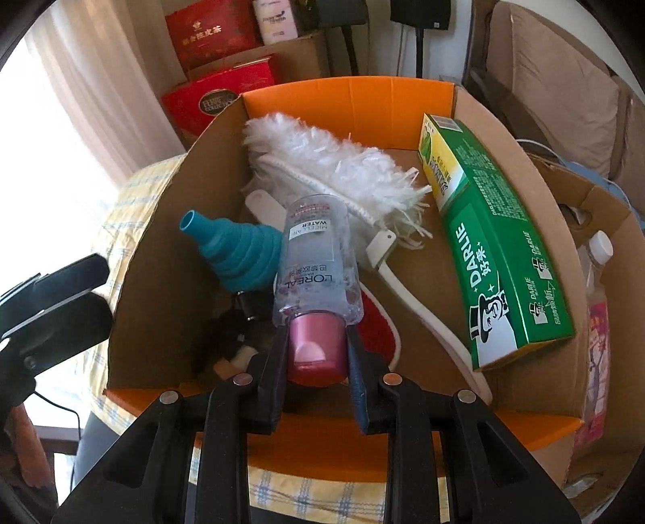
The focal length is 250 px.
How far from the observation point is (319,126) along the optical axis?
0.231 metres

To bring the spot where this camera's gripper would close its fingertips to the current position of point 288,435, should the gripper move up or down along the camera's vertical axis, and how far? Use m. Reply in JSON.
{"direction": "down", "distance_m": 0.049}

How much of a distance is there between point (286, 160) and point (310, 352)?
0.529 feet

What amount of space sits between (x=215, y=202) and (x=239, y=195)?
0.125 feet

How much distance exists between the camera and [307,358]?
10.1cm

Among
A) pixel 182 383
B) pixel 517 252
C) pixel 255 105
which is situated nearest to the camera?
pixel 517 252

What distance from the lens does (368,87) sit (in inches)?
7.50

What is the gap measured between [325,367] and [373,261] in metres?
0.085

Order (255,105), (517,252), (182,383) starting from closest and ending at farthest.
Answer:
1. (517,252)
2. (182,383)
3. (255,105)

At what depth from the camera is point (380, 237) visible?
0.530ft

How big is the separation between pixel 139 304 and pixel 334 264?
0.120m

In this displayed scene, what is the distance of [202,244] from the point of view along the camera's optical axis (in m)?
0.156

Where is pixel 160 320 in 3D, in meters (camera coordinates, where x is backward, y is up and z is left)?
(-0.139, -0.036, 0.104)

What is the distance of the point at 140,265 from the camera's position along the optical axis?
0.412 ft

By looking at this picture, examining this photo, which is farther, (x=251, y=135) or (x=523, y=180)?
(x=251, y=135)

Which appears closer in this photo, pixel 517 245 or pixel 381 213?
pixel 517 245

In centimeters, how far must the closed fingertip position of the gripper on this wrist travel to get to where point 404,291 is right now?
6.8

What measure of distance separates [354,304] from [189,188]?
14.5 centimetres

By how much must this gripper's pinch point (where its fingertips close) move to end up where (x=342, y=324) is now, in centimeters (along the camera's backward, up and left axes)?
(1.3, 0.9, -1.1)

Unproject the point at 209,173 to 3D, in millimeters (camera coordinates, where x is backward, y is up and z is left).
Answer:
(-185, 78, 90)

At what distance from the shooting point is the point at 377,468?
0.229ft

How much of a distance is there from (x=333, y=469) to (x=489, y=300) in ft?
0.405

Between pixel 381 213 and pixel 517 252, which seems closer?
pixel 517 252

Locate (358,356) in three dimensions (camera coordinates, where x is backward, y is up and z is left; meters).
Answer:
(-0.094, -0.036, -0.016)

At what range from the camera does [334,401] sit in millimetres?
154

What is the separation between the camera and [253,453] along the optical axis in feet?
0.260

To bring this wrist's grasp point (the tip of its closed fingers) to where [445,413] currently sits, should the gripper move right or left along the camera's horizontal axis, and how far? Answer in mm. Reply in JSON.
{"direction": "right", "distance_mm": 41}
